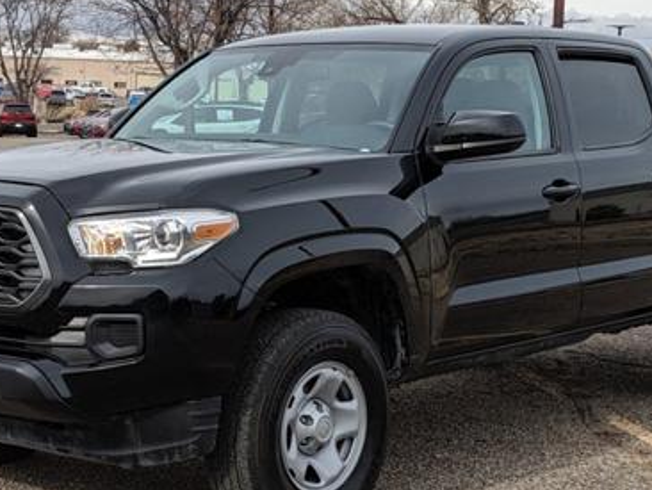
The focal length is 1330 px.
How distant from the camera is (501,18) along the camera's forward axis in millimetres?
44526

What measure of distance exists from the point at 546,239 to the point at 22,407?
2.44 meters

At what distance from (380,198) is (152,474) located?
153cm

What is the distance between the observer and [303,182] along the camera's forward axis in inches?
184

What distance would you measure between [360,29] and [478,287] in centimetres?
138

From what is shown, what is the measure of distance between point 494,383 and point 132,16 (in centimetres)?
1605

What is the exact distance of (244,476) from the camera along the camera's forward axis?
4.38m

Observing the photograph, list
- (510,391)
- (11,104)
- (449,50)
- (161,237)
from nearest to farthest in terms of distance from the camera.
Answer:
1. (161,237)
2. (449,50)
3. (510,391)
4. (11,104)

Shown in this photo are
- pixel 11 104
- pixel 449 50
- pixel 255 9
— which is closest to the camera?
pixel 449 50

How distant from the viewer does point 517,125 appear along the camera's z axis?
16.7ft

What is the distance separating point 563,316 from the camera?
5.80m

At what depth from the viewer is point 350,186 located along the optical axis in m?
4.80

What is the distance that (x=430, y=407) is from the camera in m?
6.74

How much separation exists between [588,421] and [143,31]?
672 inches

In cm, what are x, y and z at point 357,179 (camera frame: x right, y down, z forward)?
(11, -24, 484)

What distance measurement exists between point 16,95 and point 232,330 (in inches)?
2809

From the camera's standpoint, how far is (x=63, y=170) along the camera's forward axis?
4553 mm

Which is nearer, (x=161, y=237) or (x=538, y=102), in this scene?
(x=161, y=237)

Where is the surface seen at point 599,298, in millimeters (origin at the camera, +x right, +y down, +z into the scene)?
(1232, 241, 5980)

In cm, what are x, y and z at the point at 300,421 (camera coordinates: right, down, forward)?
(-9, 62, 462)

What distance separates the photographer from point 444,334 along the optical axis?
17.0ft

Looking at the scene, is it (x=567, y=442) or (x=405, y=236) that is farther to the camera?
(x=567, y=442)
